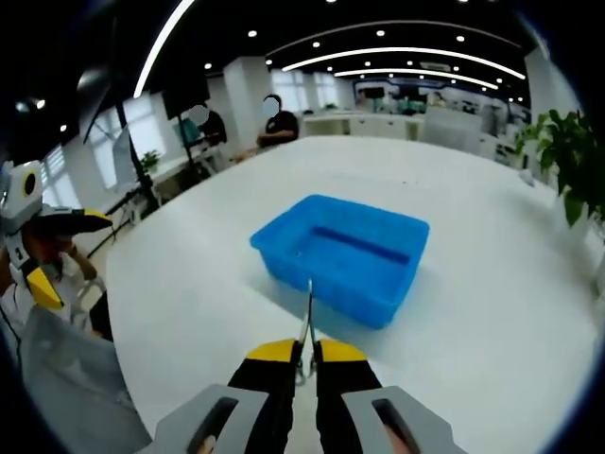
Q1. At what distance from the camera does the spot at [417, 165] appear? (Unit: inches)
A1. It's about 19.2 in away.

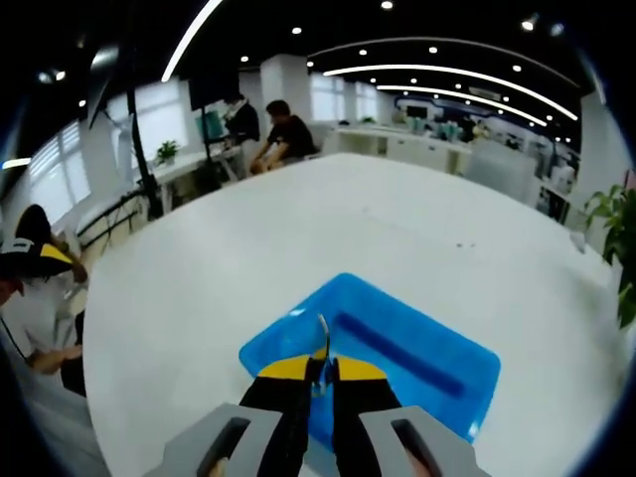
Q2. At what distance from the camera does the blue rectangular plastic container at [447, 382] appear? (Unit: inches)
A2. It's about 5.4 in away.

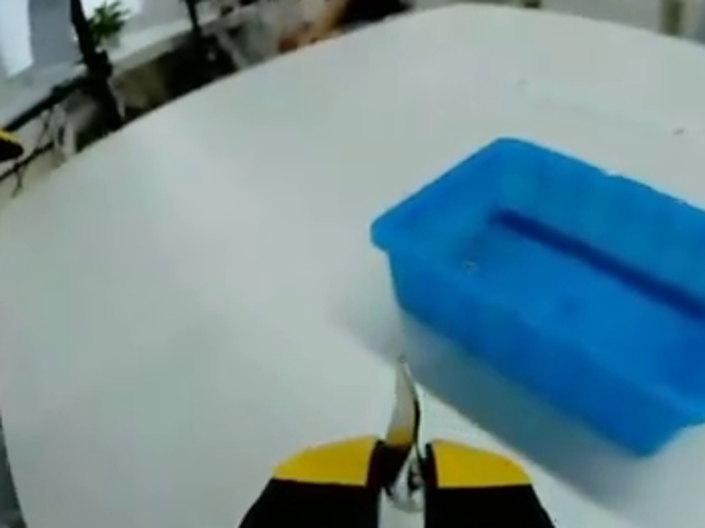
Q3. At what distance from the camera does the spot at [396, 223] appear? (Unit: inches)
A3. It's about 8.1 in away.

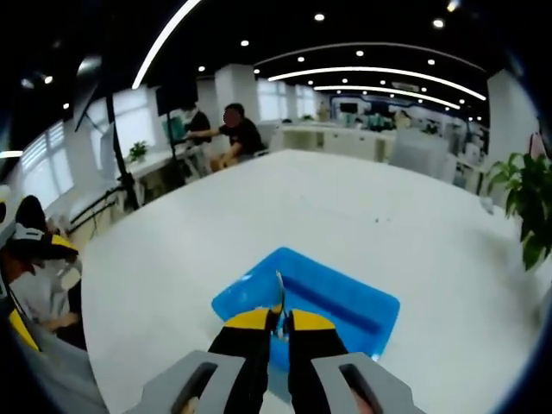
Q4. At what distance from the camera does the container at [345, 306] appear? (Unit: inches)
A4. It's about 7.7 in away.

